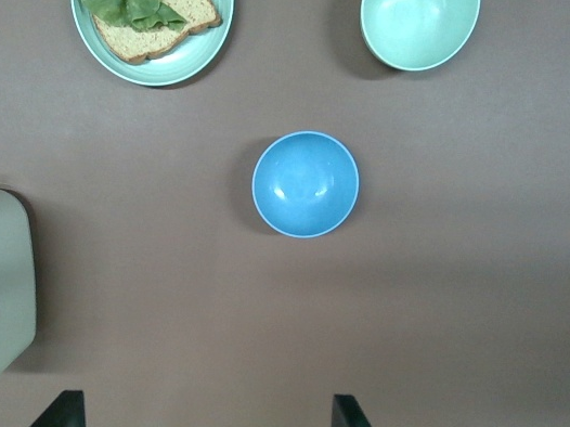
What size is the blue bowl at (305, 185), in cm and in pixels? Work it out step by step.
True size ≈ 13.6 cm
Opposite edges: (305, 131), (305, 237)
Size in pixels = 237 - 131 = 106 px
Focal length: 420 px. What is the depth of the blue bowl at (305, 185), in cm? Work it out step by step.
Distance = focal length × true size / size in pixels = 420 × 13.6 / 106 = 53.9 cm
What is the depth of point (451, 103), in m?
0.553
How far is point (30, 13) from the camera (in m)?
0.531
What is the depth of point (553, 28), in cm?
52.7
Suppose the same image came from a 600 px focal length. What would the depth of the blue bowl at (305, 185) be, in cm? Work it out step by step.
Distance = focal length × true size / size in pixels = 600 × 13.6 / 106 = 77.0 cm
